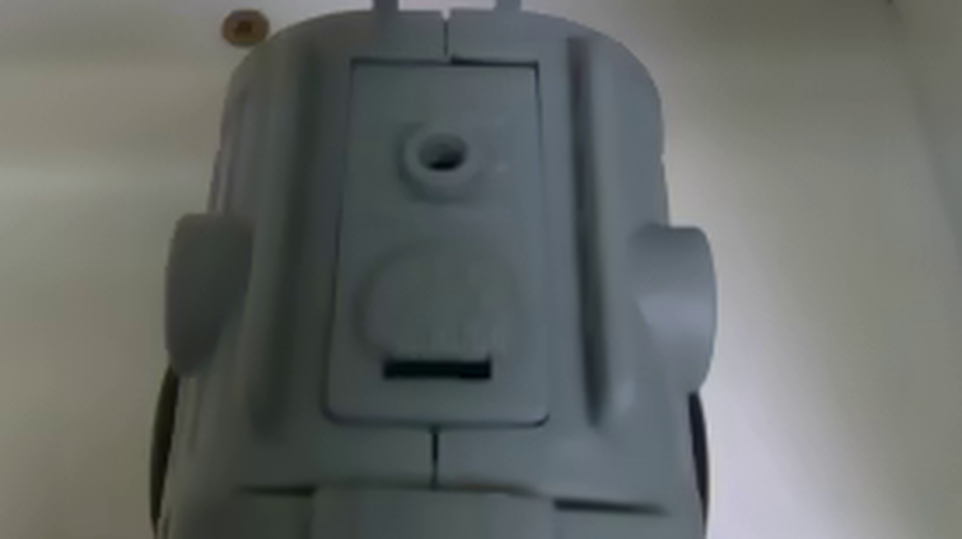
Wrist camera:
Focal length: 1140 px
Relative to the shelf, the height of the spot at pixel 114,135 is 0 cm.
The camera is 14 cm above the shelf.
